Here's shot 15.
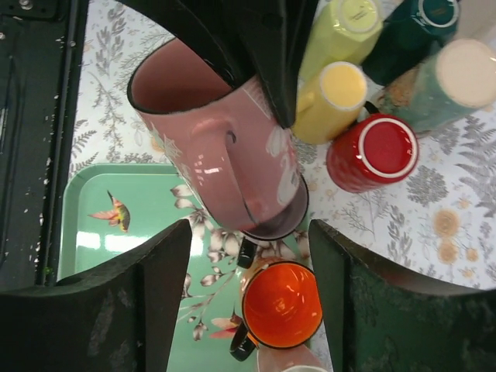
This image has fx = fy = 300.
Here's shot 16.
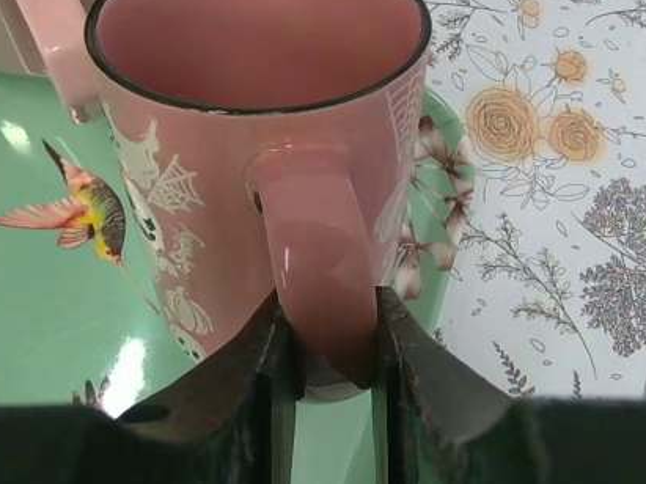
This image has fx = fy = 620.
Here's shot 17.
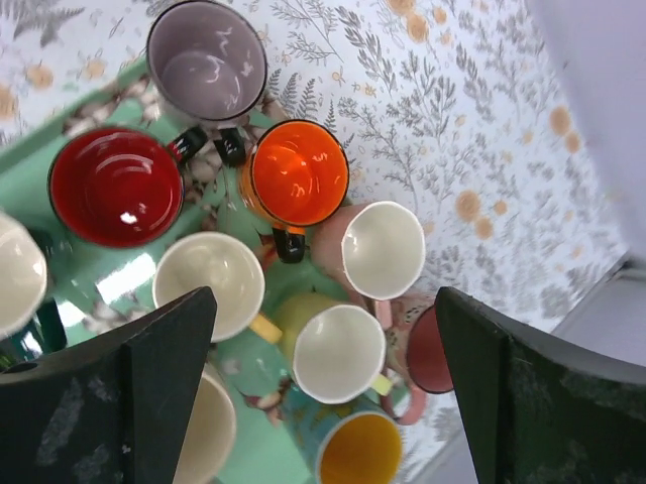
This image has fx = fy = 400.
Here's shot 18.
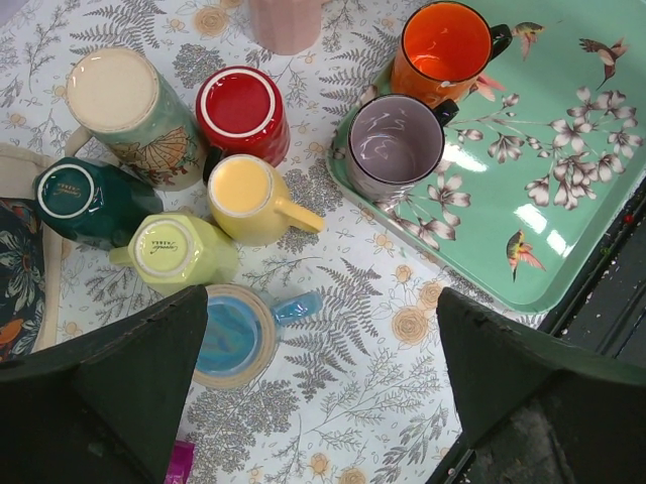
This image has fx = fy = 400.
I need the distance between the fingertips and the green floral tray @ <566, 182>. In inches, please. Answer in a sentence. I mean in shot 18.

Measured at the fingertips, my distance to the green floral tray @ <566, 182> is 16.7 inches.

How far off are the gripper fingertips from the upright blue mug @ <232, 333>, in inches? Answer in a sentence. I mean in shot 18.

From the fingertips, the distance to the upright blue mug @ <232, 333> comes to 7.3 inches.

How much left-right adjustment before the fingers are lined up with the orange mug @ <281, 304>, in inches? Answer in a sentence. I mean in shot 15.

The arm's lateral step to align the jaws with the orange mug @ <281, 304> is 1.6 inches right.

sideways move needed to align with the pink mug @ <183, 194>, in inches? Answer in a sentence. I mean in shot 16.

The side offset from the fingertips to the pink mug @ <183, 194> works out to 1.4 inches left.

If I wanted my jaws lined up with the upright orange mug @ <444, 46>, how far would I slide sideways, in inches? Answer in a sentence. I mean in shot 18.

For the fingers to line up with the upright orange mug @ <444, 46>, the hand should shift 5.1 inches right.

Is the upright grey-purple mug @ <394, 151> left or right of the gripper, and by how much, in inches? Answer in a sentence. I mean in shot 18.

I need to move sideways to line up with the upright grey-purple mug @ <394, 151>, and the move is 3.1 inches right.

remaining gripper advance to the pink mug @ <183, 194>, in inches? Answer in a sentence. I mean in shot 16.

The fingertips would come level with the pink mug @ <183, 194> after a forward move of 0.7 inches.

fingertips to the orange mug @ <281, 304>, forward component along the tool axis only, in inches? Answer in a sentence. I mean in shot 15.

For the fingertips to be even with the orange mug @ <281, 304>, the arm must advance 2.1 inches.

